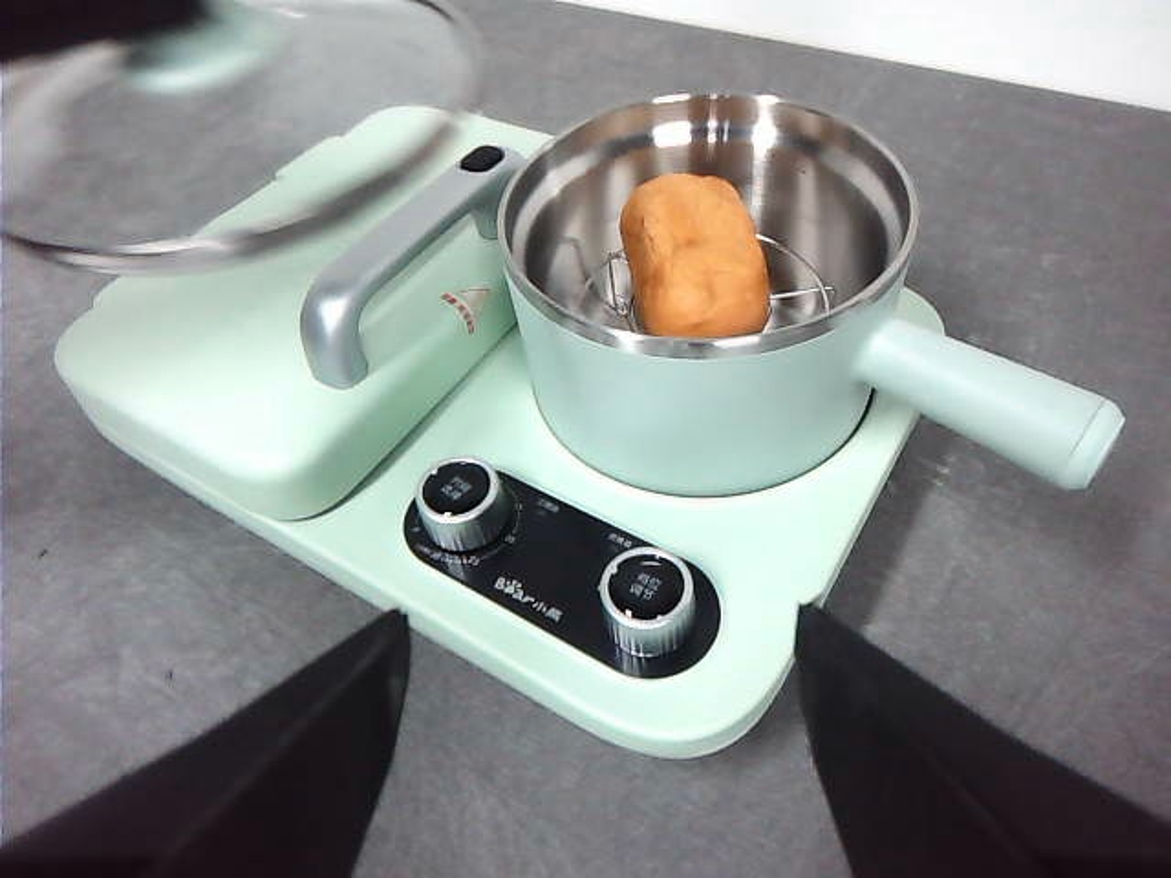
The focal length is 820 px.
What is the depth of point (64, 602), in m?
0.390
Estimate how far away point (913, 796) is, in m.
0.084
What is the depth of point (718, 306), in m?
0.300
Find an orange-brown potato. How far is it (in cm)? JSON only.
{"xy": [694, 253], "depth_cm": 30.6}
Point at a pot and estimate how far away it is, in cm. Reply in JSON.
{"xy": [714, 392], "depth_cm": 28.5}
